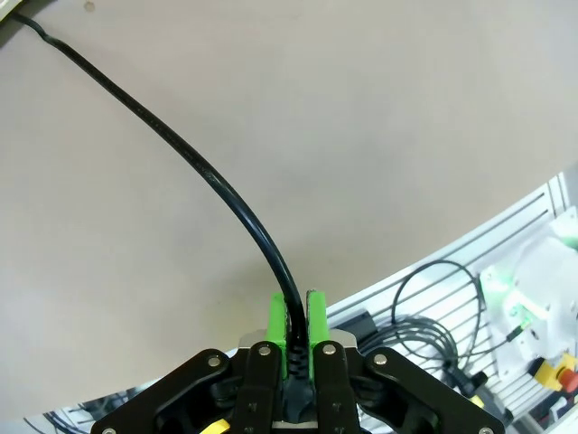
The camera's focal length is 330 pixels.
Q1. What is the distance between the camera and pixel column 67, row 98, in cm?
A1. 23.7 cm

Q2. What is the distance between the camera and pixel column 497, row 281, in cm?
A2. 42.1 cm

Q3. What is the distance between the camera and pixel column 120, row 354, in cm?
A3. 27.8 cm

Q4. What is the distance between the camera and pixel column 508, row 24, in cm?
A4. 23.7 cm

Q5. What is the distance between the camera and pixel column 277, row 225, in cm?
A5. 26.2 cm

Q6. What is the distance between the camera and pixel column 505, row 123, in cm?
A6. 25.4 cm

